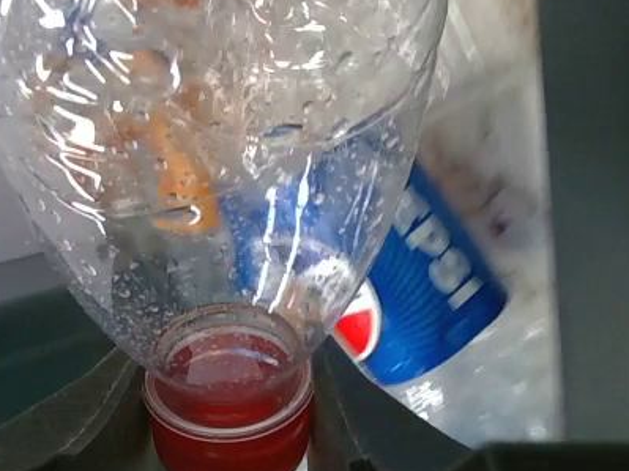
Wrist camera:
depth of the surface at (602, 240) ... 18.3 cm
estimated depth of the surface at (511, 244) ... 24.5 cm
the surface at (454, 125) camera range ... 25.0 cm
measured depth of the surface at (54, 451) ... 7.1 cm
